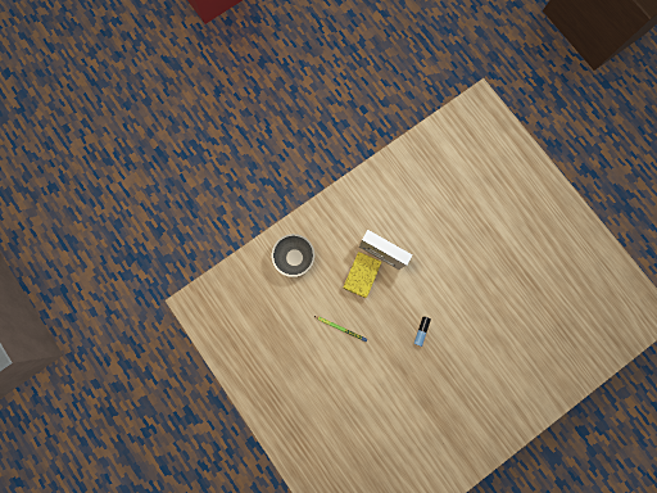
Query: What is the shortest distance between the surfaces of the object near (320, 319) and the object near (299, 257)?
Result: 10.7 centimetres
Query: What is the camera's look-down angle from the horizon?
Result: 82 degrees
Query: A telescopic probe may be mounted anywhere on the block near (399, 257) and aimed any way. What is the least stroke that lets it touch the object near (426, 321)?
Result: 12.6 centimetres
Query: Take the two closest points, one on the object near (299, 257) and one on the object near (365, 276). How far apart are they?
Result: 9.0 centimetres
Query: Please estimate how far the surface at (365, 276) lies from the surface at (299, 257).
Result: 17.1 centimetres
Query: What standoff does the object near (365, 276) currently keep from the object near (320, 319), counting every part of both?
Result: 8.6 centimetres
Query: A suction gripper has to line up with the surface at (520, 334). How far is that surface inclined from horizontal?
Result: 0 degrees
